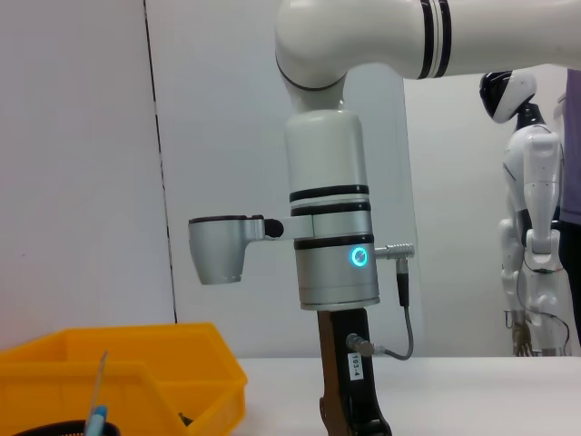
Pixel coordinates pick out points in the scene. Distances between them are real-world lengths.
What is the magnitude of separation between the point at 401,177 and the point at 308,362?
1.019ft

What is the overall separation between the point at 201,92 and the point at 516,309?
1.78m

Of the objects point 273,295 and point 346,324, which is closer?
point 346,324

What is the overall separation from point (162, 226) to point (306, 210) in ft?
1.67

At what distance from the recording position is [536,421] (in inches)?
21.59

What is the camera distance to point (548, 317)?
172.8 centimetres

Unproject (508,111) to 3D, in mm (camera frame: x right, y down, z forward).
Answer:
(827, -402, 2055)

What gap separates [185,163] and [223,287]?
20.8cm

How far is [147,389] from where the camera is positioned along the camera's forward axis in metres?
0.45

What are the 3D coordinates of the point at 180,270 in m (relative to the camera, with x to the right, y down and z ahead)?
(-0.170, 0.082, 0.904)

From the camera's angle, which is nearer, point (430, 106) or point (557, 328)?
point (557, 328)

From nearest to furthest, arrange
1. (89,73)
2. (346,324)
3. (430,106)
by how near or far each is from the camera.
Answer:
(346,324)
(89,73)
(430,106)

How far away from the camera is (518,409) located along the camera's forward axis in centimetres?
58.4

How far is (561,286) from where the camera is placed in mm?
1712

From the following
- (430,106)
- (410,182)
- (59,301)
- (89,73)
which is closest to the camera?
(59,301)

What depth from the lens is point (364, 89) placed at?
830 millimetres

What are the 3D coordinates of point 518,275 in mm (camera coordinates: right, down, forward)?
(897, 212, 2134)

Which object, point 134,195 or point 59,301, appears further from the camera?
point 134,195

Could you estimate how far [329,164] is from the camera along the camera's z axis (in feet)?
1.38

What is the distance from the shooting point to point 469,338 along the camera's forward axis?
246.3 centimetres

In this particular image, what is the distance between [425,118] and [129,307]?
196.1 centimetres

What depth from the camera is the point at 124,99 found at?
2.650 ft

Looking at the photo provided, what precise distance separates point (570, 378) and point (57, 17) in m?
0.75
